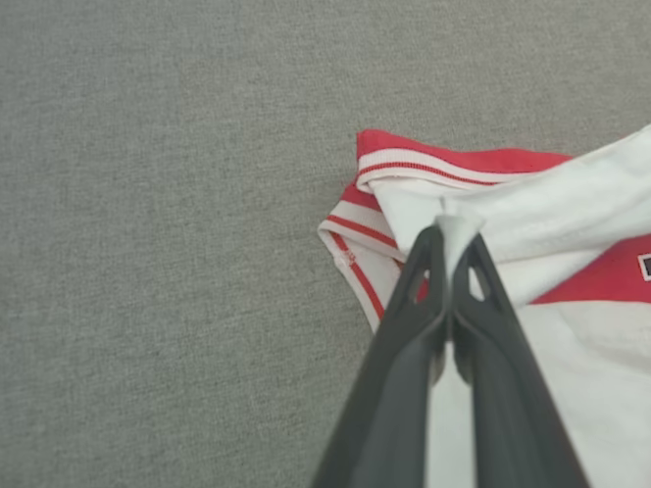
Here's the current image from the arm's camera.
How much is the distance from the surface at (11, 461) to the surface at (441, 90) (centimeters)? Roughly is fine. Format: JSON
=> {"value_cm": 23}
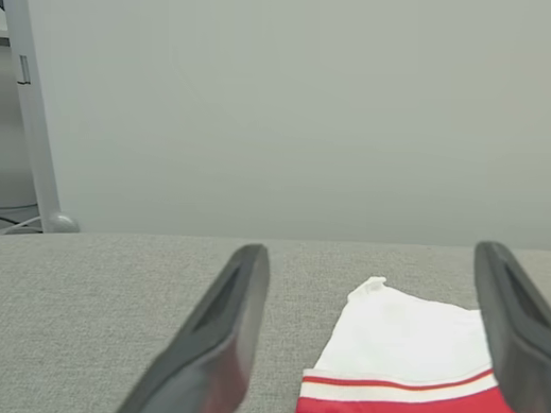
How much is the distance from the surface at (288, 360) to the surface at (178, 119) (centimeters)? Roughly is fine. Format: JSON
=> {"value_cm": 34}
